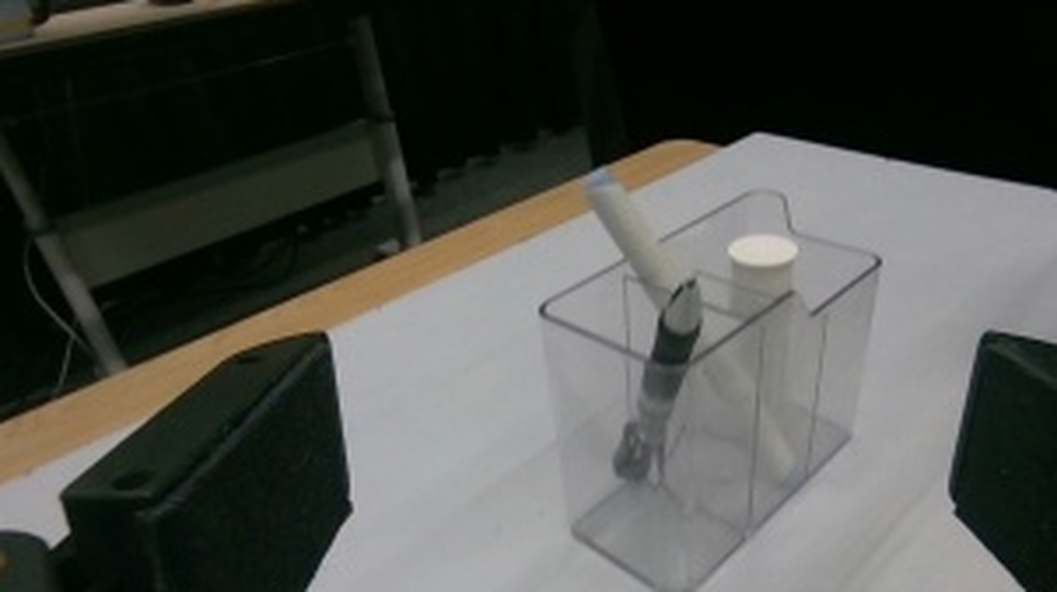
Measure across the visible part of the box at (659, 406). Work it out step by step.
True size ≈ 14.8 cm
Opposite edges: (565, 498), (829, 242)
Size in the image = √((829 − 565)² + (498 − 242)²) = 368 px
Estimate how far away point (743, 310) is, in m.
0.297
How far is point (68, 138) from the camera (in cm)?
172.5
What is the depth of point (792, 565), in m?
0.286
